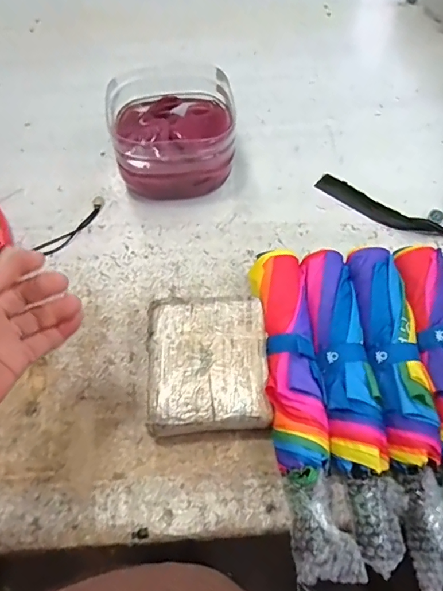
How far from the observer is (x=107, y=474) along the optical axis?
44.6cm

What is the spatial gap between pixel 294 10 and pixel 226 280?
0.594 metres

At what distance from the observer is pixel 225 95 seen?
59.4 centimetres

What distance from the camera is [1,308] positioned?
1.066ft

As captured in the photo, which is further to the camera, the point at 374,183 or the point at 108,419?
the point at 374,183

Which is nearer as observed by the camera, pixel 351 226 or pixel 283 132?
pixel 351 226

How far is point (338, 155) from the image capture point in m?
0.634

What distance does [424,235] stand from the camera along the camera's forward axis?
573mm

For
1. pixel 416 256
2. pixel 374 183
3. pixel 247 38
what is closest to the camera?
pixel 416 256

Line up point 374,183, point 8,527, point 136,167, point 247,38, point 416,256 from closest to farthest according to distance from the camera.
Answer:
point 8,527 < point 416,256 < point 136,167 < point 374,183 < point 247,38

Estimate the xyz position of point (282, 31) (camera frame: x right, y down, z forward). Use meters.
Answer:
(0.106, -0.463, 0.789)

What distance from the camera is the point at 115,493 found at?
0.439 metres

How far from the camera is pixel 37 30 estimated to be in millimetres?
791

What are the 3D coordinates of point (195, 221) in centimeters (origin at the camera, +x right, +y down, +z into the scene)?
(-3.3, -9.6, 58.5)

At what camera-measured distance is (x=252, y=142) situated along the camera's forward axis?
2.113ft

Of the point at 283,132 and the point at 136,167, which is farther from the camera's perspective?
the point at 283,132

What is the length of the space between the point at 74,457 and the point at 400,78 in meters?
0.724

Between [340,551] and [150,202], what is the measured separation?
1.490 feet

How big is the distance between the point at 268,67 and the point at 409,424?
0.579m

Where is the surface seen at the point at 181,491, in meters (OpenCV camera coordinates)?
(-0.040, 0.193, 0.442)

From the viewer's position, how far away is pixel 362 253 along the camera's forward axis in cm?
50.4

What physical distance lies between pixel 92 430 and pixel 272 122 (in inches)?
19.26

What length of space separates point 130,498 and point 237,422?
0.130 metres
